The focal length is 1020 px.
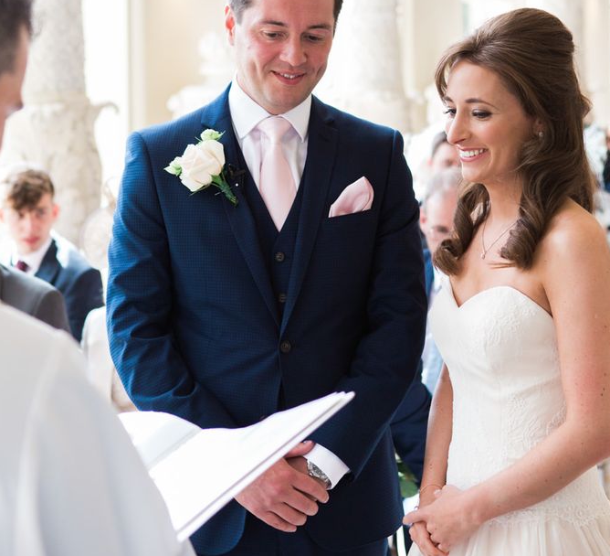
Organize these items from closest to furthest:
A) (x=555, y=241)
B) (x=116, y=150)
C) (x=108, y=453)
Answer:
1. (x=108, y=453)
2. (x=555, y=241)
3. (x=116, y=150)

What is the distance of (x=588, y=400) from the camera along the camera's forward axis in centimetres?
174

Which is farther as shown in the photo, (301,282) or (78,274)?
(78,274)

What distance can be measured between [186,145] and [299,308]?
40cm

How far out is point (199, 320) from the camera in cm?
195

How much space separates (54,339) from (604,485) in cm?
386

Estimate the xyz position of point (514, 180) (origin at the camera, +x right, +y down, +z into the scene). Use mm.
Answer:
(400, -186, 1945)

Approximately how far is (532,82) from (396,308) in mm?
491

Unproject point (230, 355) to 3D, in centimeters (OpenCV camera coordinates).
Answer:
(-14, 15, 194)

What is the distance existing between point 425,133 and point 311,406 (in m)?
4.49

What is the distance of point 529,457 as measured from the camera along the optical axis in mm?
1792

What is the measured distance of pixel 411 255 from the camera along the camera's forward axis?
2024 mm

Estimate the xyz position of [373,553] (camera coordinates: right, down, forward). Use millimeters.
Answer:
(136, 552, 2033)

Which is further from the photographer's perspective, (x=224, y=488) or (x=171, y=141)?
(x=171, y=141)

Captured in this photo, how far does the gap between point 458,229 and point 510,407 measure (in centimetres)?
39

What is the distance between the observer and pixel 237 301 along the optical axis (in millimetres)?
1923

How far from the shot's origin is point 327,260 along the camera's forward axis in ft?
6.41

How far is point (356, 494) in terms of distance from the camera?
1986 mm

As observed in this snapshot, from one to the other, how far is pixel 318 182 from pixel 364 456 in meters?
0.53

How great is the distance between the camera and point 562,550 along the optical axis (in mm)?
1842

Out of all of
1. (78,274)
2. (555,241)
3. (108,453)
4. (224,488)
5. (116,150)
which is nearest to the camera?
(108,453)

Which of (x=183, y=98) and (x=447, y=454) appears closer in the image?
(x=447, y=454)

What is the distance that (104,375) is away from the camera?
3.74 m
